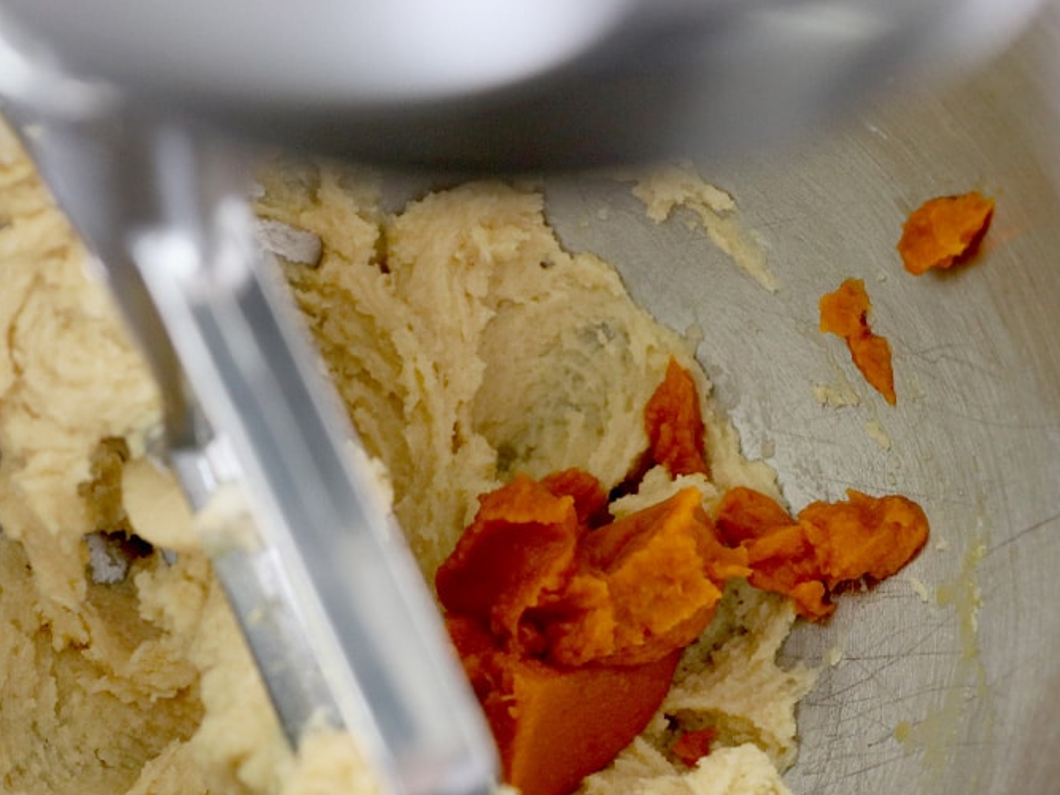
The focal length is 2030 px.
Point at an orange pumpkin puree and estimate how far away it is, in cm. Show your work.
Location: (628, 601)
Edge pixels: (479, 692), (903, 498)
Apparent size = √((903 − 479)² + (692 − 498)²) = 466 px
Physical size ≈ 6.4 cm
Distance from the camera = focal length × physical size / apparent size = 2030 × 6.4 / 466 = 27.9 cm
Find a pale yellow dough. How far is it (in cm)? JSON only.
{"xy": [178, 673], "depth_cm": 28.6}
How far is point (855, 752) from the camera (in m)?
0.273
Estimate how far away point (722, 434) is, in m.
0.298
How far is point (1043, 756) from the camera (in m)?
0.244
